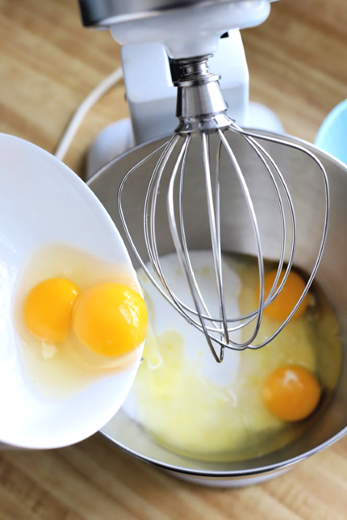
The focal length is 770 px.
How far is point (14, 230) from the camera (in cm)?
43.3
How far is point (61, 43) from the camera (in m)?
0.62
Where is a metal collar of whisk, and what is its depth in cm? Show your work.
Pixel: (199, 99)
Endpoints: (192, 58), (206, 132)
Apparent size = sqrt((206 - 192)^2 + (132 - 58)^2) = 75 px
Real size ≈ 3.7 cm
Depth = focal length * real size / apparent size = 770 * 3.7 / 75 = 38.0 cm
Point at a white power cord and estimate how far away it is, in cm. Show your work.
Pixel: (85, 110)
Endpoints: (54, 153), (119, 67)
Apparent size = sqrt((119 - 54)^2 + (153 - 67)^2) = 108 px
Real size ≈ 8.5 cm
Depth = focal length * real size / apparent size = 770 * 8.5 / 108 = 60.6 cm
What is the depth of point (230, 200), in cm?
54.8
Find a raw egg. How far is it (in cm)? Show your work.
Pixel: (55, 320)
Endpoints: (73, 394), (78, 249)
Apparent size = sqrt((78 - 73)^2 + (394 - 249)^2) = 145 px
Real size ≈ 8.1 cm
Depth = focal length * real size / apparent size = 770 * 8.1 / 145 = 43.0 cm
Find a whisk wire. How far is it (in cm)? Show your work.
Pixel: (183, 137)
Endpoints: (192, 58), (238, 349)
Apparent size = sqrt((238 - 192)^2 + (349 - 58)^2) = 295 px
Real size ≈ 16.1 cm
Depth = focal length * real size / apparent size = 770 * 16.1 / 295 = 42.0 cm
